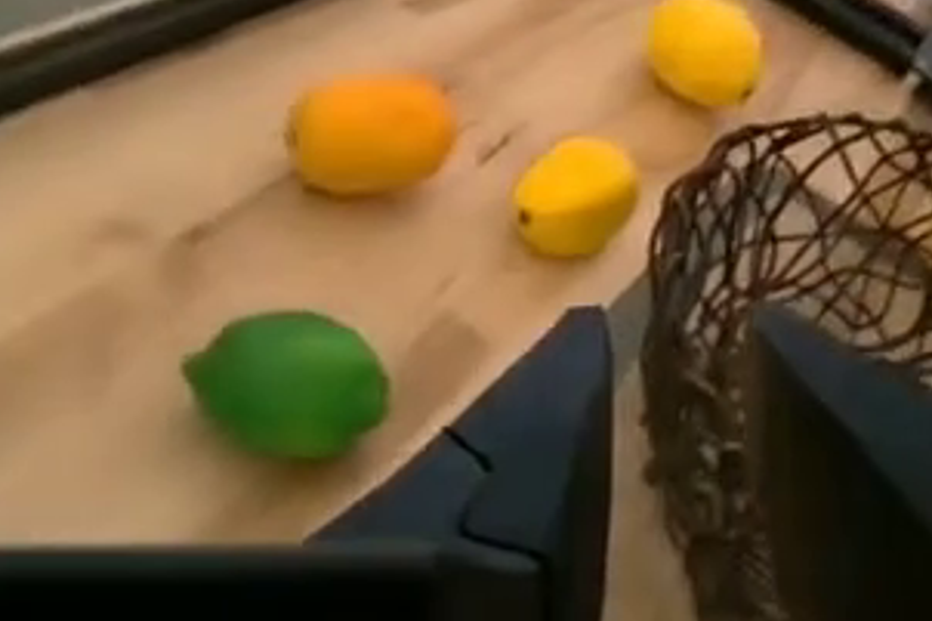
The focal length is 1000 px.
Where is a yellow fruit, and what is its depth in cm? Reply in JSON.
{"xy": [578, 183], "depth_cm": 47.9}
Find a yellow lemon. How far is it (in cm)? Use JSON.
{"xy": [708, 54], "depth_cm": 61.4}
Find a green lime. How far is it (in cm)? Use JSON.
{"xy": [288, 378], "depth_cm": 33.6}
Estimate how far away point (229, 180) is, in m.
0.45
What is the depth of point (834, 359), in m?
0.09
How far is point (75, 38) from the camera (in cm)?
46.7
